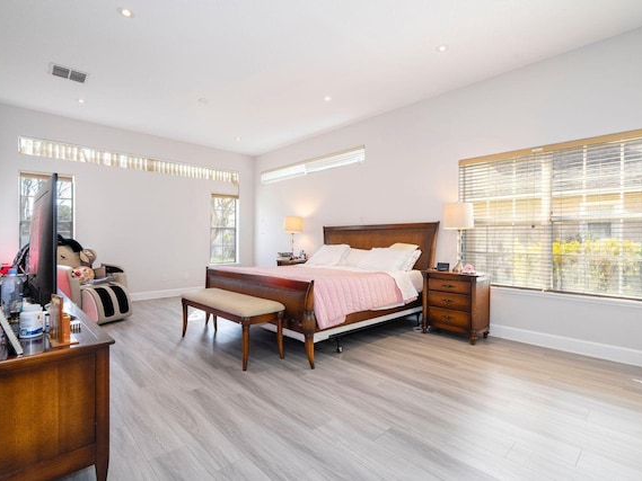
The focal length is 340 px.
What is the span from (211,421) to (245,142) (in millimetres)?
5354

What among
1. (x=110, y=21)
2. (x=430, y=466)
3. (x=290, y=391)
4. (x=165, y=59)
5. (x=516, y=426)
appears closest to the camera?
(x=430, y=466)

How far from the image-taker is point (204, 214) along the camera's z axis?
22.2 feet

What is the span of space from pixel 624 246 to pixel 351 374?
2739 millimetres

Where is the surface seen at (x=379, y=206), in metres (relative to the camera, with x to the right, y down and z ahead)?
(0.88, -0.51, 4.98)

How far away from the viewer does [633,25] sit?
111 inches

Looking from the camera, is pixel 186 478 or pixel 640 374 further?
pixel 640 374

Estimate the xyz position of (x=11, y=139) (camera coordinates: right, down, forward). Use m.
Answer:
(-4.31, -1.42, 4.84)

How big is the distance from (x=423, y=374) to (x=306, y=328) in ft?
3.41

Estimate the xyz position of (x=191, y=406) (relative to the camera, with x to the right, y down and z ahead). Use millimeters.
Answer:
(-849, 1090, 2239)

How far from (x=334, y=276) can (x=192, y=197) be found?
168 inches

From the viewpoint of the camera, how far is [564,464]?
1626mm

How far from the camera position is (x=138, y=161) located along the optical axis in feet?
19.5

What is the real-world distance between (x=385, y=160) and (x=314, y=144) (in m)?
1.69

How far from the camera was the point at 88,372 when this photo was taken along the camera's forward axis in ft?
4.71

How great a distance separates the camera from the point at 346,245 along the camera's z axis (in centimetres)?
520

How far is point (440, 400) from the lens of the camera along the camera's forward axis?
2.27 metres

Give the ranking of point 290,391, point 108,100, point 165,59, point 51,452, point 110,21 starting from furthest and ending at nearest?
point 108,100 > point 165,59 > point 110,21 > point 290,391 > point 51,452

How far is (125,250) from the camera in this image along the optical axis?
5.79 m

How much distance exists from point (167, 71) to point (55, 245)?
9.79 feet

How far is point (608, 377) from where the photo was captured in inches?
102

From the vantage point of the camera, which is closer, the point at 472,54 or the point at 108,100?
the point at 472,54

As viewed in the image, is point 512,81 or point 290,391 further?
point 512,81
